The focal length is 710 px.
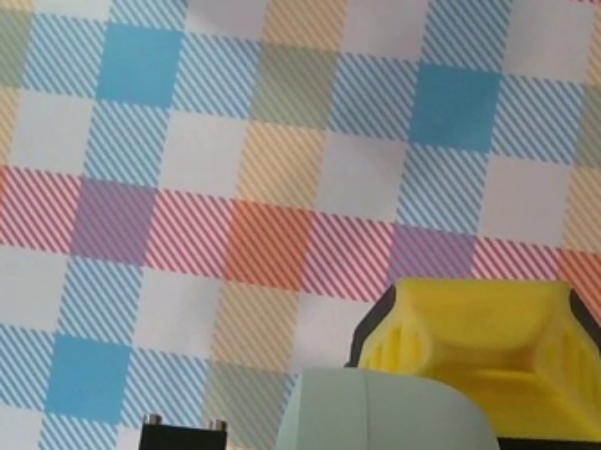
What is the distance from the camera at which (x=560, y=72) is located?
28.85 inches

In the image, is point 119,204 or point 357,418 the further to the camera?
point 119,204

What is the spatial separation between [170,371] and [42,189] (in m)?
0.250

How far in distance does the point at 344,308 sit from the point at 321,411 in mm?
670

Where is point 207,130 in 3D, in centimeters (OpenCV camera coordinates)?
(-9.9, -10.2, 79.3)

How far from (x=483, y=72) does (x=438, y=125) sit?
0.241 ft

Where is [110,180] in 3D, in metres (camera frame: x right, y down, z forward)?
(-0.208, -0.048, 0.808)

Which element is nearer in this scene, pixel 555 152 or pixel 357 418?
pixel 357 418

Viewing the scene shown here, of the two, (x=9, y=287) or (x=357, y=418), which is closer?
(x=357, y=418)

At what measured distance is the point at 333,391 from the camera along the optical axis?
8.5 cm

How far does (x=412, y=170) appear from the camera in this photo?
2.458 feet

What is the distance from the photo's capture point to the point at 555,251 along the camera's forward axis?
71.6cm

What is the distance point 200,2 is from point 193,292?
0.320 meters

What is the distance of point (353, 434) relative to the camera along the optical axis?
3.14 inches

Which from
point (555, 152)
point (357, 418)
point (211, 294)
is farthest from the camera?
point (211, 294)

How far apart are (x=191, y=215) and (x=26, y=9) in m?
0.307

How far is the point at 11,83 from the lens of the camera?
0.839 metres

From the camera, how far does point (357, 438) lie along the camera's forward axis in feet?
0.261

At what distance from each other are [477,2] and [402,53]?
97 millimetres

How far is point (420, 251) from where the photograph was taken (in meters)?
0.740

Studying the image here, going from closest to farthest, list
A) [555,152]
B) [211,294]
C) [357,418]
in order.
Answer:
1. [357,418]
2. [555,152]
3. [211,294]

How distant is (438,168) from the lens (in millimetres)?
745

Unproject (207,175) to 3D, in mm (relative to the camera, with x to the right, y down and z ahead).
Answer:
(-99, -53, 788)
